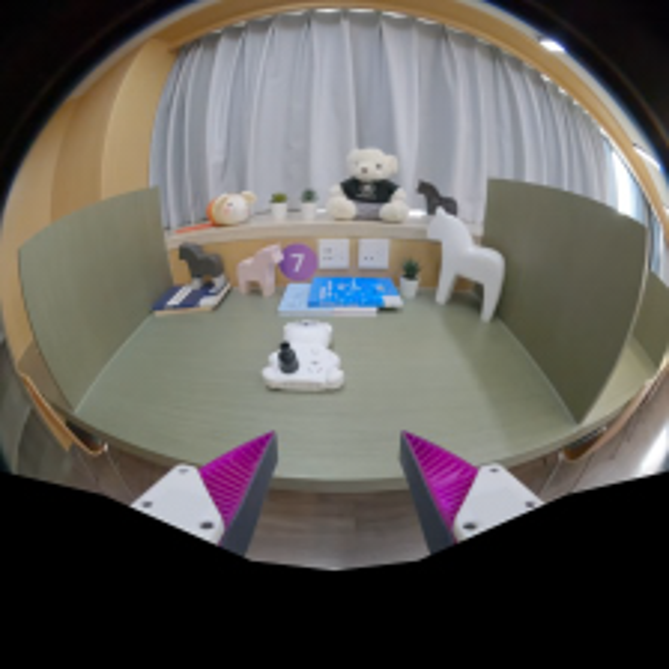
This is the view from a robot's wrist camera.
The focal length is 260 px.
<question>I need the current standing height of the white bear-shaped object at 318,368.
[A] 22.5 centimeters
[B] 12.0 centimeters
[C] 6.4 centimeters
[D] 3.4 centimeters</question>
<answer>C</answer>
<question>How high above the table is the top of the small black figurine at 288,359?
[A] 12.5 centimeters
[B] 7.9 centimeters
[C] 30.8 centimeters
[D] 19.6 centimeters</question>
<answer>B</answer>
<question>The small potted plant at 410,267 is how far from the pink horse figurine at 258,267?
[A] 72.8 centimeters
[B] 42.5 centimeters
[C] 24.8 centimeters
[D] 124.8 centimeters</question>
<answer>B</answer>
